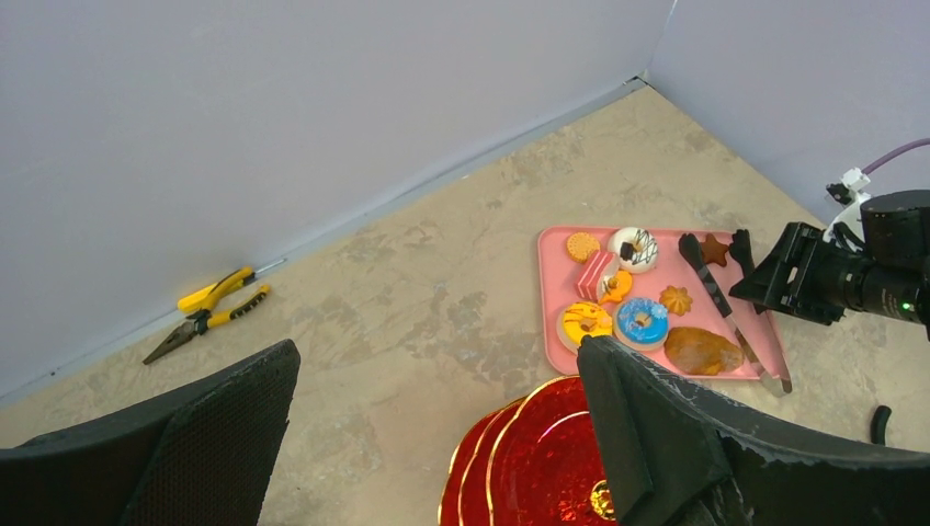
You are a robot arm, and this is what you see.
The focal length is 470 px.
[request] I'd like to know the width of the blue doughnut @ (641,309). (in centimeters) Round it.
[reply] It measures about 7 cm.
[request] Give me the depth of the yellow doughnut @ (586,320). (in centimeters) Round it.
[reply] It's about 59 cm away.
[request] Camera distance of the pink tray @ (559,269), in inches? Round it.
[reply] Depth: 26 in.
